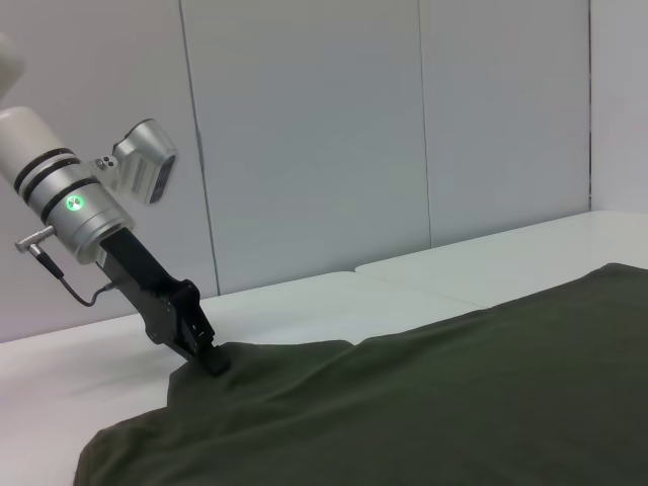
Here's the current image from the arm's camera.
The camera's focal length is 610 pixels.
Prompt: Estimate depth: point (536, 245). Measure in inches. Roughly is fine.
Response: 38

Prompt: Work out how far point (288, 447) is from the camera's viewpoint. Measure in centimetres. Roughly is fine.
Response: 41

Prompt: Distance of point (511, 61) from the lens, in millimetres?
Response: 1076

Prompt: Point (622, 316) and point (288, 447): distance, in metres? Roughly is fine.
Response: 0.37

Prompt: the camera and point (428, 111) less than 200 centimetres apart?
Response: Yes.

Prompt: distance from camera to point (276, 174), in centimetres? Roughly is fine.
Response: 89

